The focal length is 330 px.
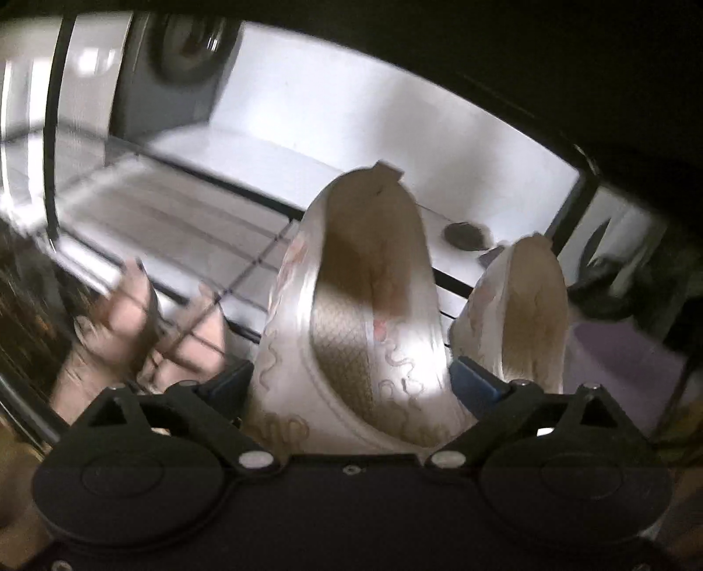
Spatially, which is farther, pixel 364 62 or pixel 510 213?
pixel 510 213

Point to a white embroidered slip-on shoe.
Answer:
[352,316]

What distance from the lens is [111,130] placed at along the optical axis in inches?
31.10

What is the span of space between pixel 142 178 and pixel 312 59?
34.21 inches

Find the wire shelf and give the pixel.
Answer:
(185, 220)

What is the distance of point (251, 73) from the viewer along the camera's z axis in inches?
47.23

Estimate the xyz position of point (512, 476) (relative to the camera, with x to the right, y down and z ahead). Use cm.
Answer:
(2.9, 3.4, 4.7)

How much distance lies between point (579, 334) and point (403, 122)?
1048mm

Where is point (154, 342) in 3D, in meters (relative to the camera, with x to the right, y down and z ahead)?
(-0.219, 0.057, 0.310)

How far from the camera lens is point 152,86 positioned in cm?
85.6

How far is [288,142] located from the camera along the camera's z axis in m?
1.368

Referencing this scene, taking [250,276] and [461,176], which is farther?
[461,176]

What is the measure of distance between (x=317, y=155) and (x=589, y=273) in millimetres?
1257

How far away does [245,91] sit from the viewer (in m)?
1.250

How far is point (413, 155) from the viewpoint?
4.284 ft

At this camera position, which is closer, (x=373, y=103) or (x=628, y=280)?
(x=628, y=280)

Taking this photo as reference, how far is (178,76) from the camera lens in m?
0.934

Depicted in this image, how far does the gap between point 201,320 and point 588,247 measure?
60.50 inches

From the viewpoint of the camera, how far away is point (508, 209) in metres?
1.330
